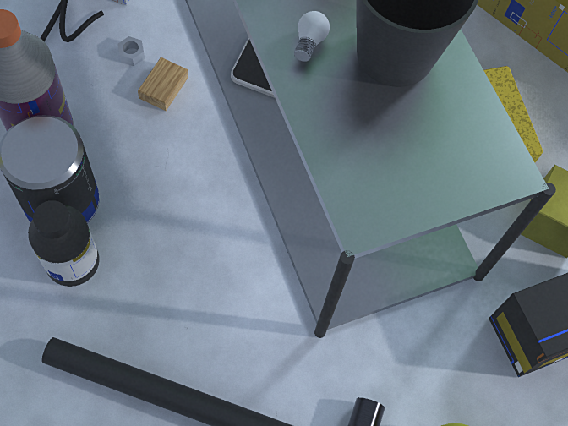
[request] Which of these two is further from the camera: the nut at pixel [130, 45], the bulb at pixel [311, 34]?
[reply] nut
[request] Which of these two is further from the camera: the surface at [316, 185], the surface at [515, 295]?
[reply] surface at [515, 295]
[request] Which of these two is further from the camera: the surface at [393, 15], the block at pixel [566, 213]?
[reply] block at pixel [566, 213]
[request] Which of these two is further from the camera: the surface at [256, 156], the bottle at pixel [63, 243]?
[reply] surface at [256, 156]
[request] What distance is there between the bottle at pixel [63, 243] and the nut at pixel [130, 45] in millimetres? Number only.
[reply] 277
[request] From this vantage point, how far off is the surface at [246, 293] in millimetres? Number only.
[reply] 802
